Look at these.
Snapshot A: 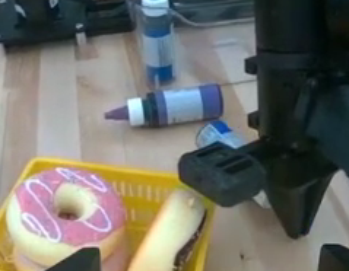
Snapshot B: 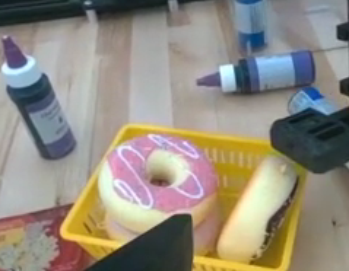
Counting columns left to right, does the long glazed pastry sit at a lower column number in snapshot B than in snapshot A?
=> no
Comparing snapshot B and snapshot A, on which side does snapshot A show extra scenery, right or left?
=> right
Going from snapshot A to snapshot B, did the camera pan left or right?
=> left
